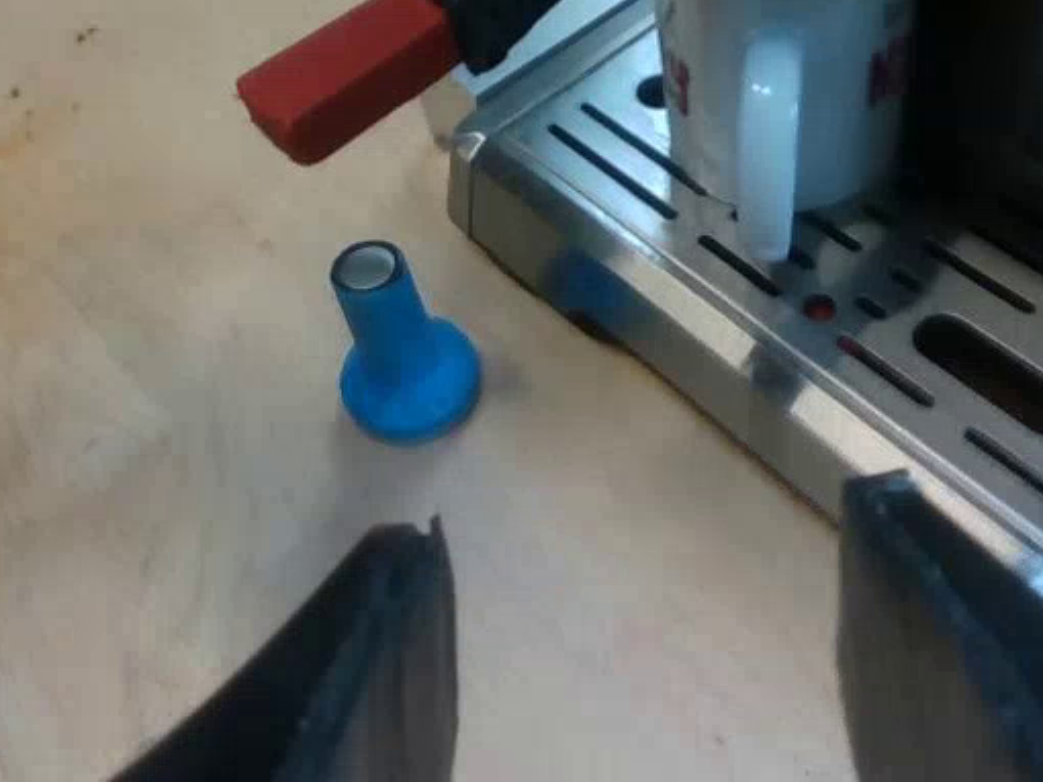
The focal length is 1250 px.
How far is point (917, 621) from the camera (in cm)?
9.7
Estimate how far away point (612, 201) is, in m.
0.43
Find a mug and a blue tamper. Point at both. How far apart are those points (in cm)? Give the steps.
Mug: pixel (786, 46), depth ~ 34.8 cm
Blue tamper: pixel (403, 349), depth ~ 42.3 cm
Offset in the image plane ~ 14.7 cm
Depth offset = 42.3 - 34.8 = 7.5 cm
Distance = sqrt(offset in the image plane**2 + depth offset**2) = sqrt(14.7**2 + 7.5**2) = 16.5 cm
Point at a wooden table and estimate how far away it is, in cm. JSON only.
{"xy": [127, 314], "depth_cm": 49.7}
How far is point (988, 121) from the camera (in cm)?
42.2
